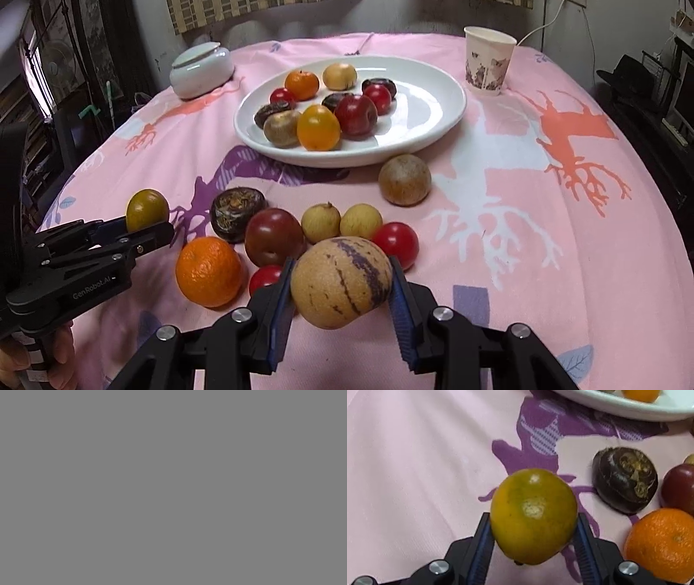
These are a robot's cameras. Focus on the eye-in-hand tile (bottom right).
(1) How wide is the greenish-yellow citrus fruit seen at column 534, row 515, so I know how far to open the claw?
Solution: 3.8 centimeters
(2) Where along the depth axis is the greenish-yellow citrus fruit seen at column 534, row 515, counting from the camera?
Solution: 9.7 centimeters
